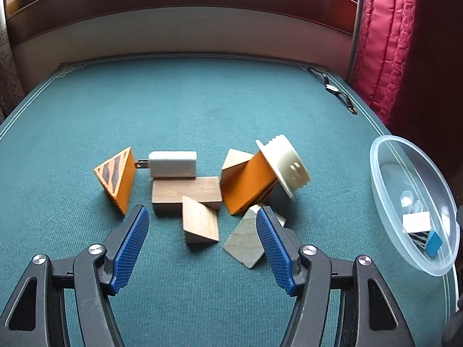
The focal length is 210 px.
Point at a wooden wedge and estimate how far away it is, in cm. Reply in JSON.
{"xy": [200, 224], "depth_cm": 15.2}
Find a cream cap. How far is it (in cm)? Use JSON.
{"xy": [284, 164], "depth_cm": 15.2}
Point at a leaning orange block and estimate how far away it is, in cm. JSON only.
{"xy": [248, 184], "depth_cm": 17.5}
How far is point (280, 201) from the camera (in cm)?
18.5
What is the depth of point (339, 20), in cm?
38.3
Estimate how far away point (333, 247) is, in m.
0.147
